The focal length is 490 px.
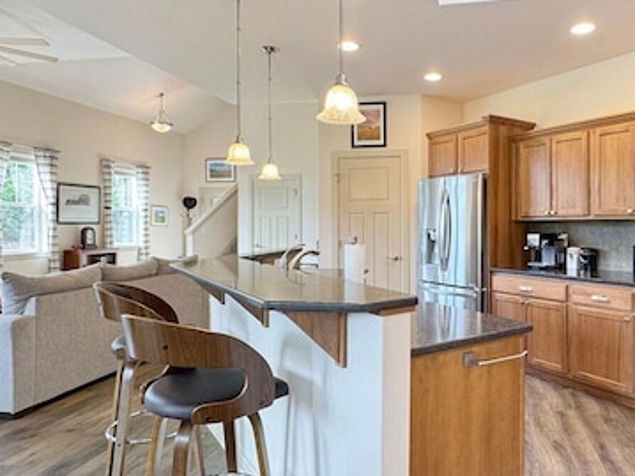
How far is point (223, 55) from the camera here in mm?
4685

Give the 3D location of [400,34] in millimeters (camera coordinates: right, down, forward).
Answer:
(659, -1572, 3685)

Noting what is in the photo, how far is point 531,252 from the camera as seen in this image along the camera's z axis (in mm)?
4474

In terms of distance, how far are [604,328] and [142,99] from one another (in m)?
8.07

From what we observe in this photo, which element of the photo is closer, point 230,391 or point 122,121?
point 230,391

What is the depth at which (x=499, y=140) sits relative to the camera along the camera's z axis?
4.37 metres

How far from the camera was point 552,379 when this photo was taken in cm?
384

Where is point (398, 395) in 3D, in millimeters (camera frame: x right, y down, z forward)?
(253, 473, 1456)

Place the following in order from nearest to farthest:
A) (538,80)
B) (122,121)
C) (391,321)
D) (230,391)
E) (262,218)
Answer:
(391,321), (230,391), (538,80), (262,218), (122,121)

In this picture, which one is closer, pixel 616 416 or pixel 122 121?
pixel 616 416

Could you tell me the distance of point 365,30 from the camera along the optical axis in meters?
3.68

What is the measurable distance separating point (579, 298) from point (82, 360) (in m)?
3.86

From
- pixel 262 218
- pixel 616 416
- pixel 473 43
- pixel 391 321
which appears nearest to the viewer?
pixel 391 321

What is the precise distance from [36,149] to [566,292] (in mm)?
7535

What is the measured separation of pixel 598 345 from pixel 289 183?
15.4 feet

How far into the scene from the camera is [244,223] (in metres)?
7.29

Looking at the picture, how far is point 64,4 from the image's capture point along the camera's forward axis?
12.3 feet

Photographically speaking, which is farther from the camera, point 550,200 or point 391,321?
point 550,200

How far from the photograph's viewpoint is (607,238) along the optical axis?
3.90 m

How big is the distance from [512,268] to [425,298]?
906mm

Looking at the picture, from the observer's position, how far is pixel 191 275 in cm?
267

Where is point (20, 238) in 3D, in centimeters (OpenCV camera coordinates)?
(-412, -1, 793)

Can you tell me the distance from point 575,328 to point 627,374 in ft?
1.61
